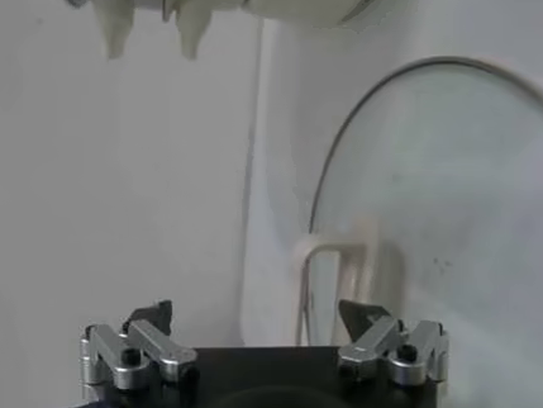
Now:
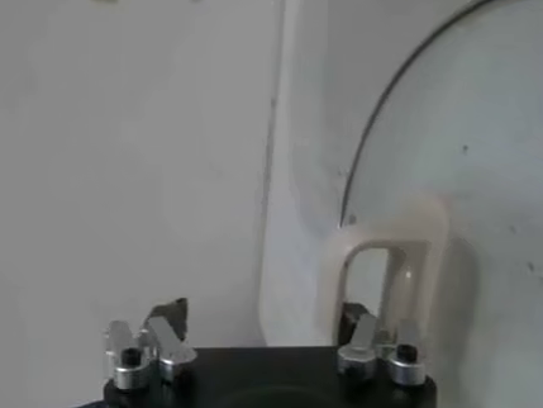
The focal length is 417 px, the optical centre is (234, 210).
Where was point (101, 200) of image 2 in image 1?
[94, 222]
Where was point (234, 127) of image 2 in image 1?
[216, 155]
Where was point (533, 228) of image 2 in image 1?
[438, 233]
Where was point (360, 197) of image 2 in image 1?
[324, 215]
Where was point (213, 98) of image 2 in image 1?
[197, 129]
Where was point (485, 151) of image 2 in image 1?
[409, 178]
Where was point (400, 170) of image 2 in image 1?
[353, 193]
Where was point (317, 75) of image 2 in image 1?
[288, 113]
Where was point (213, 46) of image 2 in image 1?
[197, 84]
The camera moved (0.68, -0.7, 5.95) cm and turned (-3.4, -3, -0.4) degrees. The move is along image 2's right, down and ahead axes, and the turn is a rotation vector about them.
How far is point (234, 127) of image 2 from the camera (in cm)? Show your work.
Match in image 1: (216, 155)
Lens distortion: small
Without the rotation = (216, 155) rotated by (3.4, 3, 0.4) degrees = (238, 130)
Parallax in x = 238 − 234 = 4 px, too small to triangulate
Depth by eye ≈ 59.9 cm
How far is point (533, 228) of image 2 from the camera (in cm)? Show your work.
Match in image 1: (438, 233)
Lens distortion: small
Without the rotation = (438, 233) rotated by (3.4, 3, 0.4) degrees = (465, 210)
Parallax in x = 465 − 533 = -68 px
Pixels from centre = 465 − 234 = 231 px
Depth = (focal length × move right − pixels from centre × move ahead) ÷ parallax = (417 × 0.68 − 231 × 5.95) ÷ (-68) = (283.56 − 1374.45) ÷ (-68) = -1090.89 ÷ (-68) = 16.0 cm
